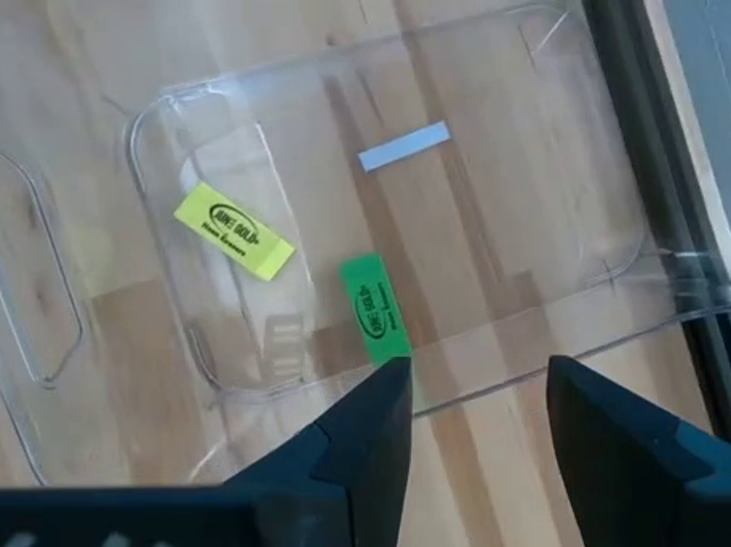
From the jaws, how far left or right is the yellow eraser at (235, 232)? Roughly is fine. Don't use digits.
Left ten centimetres.
Is the separation between the green eraser at (375, 307) and the tool tip below 8.1 centimetres?
No.
Would the gripper still be short of the yellow eraser at (235, 232) after advancing 17 centimetres in the direction it points?
No.
